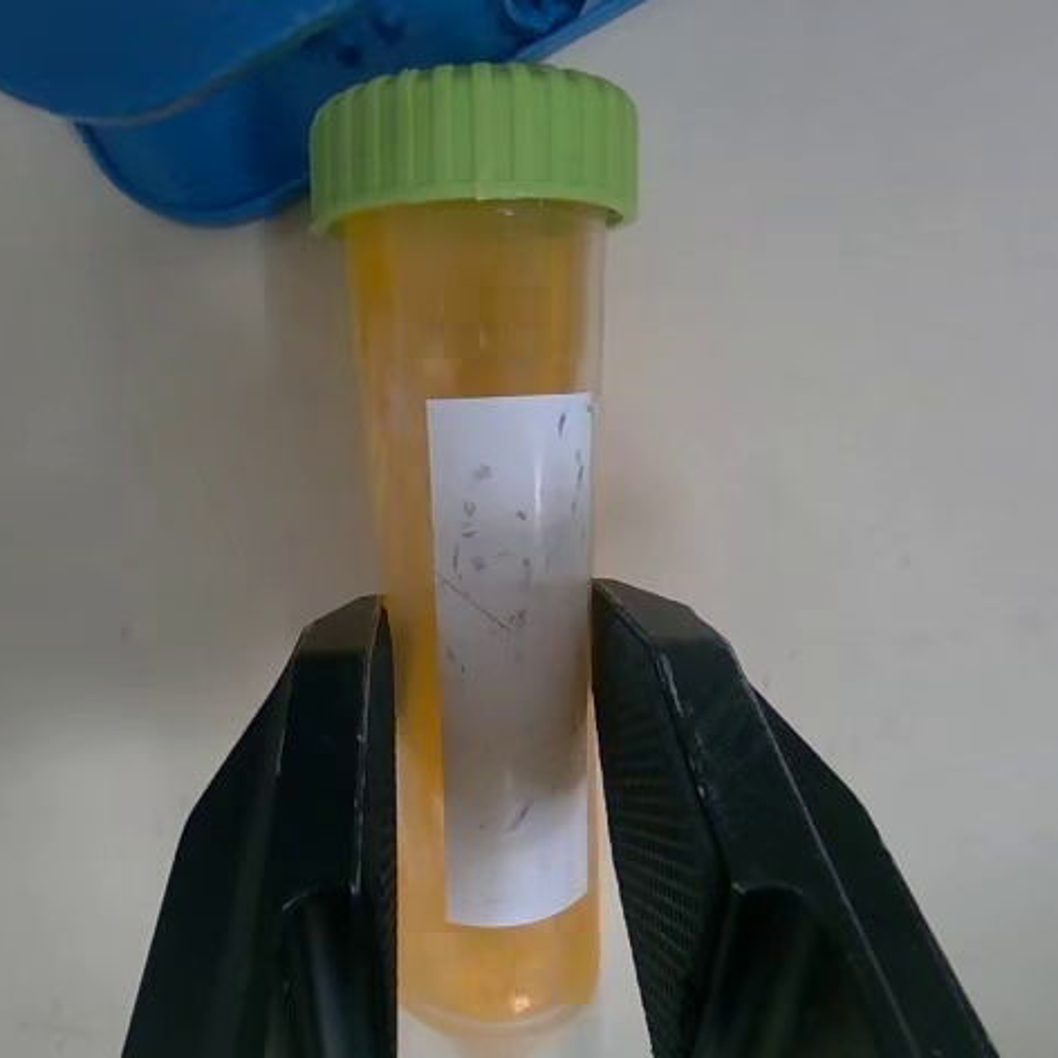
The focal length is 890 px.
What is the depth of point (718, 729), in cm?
6.9
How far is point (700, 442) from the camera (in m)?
0.111
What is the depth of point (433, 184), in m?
0.079
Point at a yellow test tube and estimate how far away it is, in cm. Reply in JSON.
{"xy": [476, 184], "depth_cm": 7.8}
